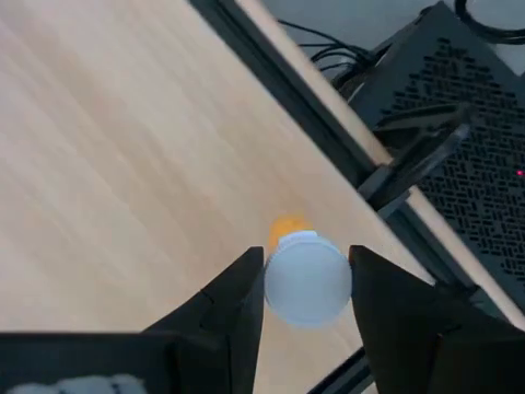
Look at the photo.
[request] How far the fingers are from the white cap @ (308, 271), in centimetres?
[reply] 0.7
